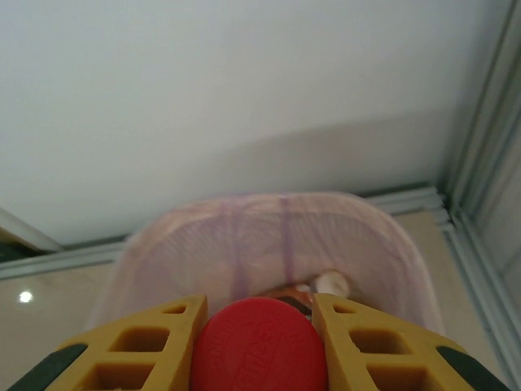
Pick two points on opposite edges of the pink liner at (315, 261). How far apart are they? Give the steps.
Physical size ≈ 23.8 cm
Opposite edges: (118, 259), (424, 263)
Size in pixels = √((424 − 118)² + (263 − 259)²) = 306 px
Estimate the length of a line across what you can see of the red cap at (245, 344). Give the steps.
Physical size ≈ 2.5 cm
Opposite edges: (195, 344), (321, 344)
Size in pixels = 321 − 195 = 126 px
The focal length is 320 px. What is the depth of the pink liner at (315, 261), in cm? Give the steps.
Distance from the camera = focal length × physical size / size in pixels = 320 × 23.8 / 306 = 24.9 cm
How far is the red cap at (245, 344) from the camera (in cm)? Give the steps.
Distance from the camera = focal length × physical size / size in pixels = 320 × 2.5 / 126 = 6.3 cm
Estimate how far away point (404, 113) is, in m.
0.499
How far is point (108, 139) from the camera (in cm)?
53.8
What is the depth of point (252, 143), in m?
0.551
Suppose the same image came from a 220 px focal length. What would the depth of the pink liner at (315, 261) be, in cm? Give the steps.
Distance from the camera = focal length × physical size / size in pixels = 220 × 23.8 / 306 = 17.1 cm
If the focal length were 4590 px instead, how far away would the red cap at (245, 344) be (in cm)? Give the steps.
Distance from the camera = focal length × physical size / size in pixels = 4590 × 2.5 / 126 = 91.1 cm
